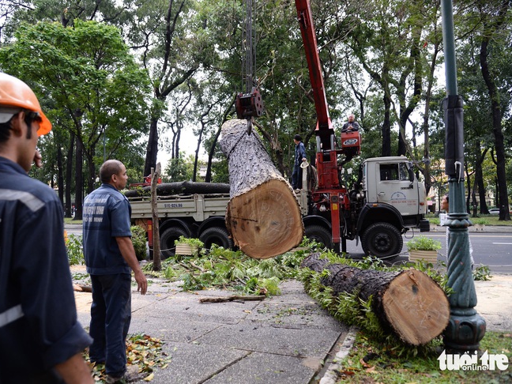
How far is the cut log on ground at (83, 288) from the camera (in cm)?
725.0
